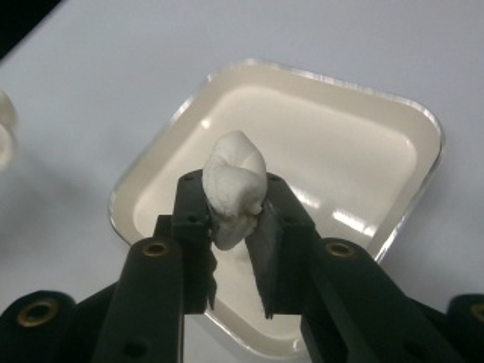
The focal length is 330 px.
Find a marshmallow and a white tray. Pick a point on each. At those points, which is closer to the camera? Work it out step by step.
Marshmallow: at (235, 183), depth ≈ 8.9 cm
White tray: at (348, 139), depth ≈ 19.3 cm
Depths: 8.9 < 19.3
Closer: marshmallow
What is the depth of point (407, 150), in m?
0.177
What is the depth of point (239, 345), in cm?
16.2
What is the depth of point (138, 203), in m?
0.224
